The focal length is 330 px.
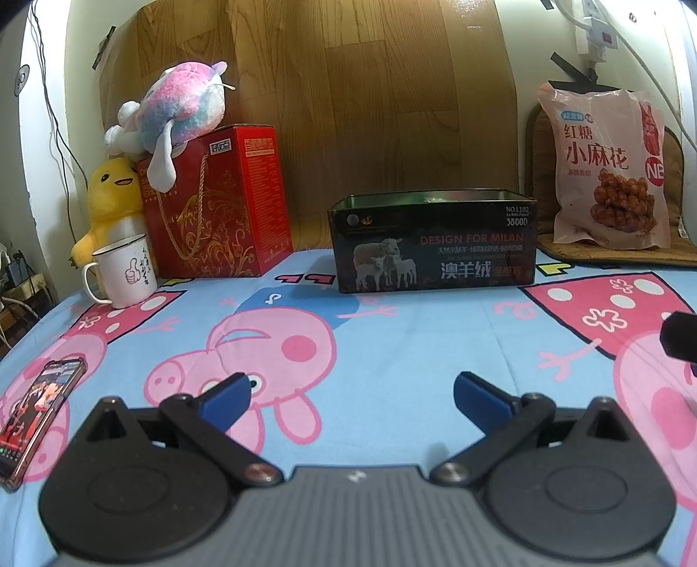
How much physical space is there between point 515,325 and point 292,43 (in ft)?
1.540

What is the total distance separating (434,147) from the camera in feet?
1.340

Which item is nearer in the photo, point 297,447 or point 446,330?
point 297,447

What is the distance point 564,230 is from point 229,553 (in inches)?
18.80

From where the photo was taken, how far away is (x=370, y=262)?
0.299 m

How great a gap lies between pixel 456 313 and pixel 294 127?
356 mm

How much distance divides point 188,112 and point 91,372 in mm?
312

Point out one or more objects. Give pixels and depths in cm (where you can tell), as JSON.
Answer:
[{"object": "white enamel mug", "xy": [124, 270], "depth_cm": 34.1}, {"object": "red gift box", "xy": [218, 205], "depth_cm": 36.7}, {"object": "brown woven mat", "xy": [610, 253], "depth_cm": 30.0}, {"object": "phone", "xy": [39, 414]}]

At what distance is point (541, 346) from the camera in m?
0.200

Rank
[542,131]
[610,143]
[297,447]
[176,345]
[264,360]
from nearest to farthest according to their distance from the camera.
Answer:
[297,447], [264,360], [176,345], [610,143], [542,131]

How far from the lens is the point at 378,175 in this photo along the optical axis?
1.453 ft

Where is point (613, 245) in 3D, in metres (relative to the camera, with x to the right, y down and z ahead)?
(0.343, -0.075, 0.332)

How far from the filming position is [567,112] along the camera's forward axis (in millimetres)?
311

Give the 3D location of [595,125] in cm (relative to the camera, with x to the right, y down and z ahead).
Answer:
(31.8, -23.5, 29.8)

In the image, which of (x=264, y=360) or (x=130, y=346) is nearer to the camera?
(x=264, y=360)

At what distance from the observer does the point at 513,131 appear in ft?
1.232

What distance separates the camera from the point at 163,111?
0.301 meters

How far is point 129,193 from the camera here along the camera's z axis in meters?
0.376
